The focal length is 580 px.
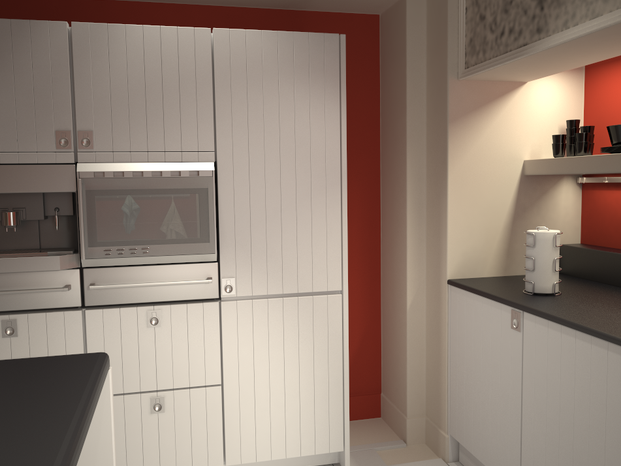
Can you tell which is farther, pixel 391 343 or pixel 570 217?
pixel 391 343

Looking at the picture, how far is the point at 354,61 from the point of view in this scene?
363 cm

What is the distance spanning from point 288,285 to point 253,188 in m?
0.52

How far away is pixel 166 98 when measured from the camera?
105 inches

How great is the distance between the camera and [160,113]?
2679 millimetres

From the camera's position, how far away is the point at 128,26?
2.62m

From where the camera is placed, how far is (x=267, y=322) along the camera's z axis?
288cm

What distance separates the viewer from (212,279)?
110 inches

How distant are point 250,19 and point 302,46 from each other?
2.68 ft

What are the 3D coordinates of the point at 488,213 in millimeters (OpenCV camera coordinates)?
(970, -108, 3151)

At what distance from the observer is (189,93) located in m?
2.70

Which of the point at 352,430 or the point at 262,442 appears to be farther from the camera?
the point at 352,430

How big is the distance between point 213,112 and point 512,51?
139 cm

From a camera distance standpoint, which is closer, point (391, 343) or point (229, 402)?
point (229, 402)

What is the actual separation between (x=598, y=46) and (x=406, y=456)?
2322 millimetres

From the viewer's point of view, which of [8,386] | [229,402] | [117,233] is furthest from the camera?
[229,402]

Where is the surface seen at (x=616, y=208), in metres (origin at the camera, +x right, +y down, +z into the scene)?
(1.60, -0.13, 3.03)

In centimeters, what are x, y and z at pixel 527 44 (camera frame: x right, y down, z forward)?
(93, -81, 247)

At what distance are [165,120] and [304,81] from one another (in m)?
0.69

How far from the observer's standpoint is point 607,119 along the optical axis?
307 centimetres

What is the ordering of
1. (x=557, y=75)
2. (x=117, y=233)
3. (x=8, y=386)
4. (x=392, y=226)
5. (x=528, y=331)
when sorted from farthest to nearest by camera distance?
(x=392, y=226)
(x=557, y=75)
(x=117, y=233)
(x=528, y=331)
(x=8, y=386)

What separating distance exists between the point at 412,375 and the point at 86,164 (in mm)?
2141

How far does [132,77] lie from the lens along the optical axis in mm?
2639
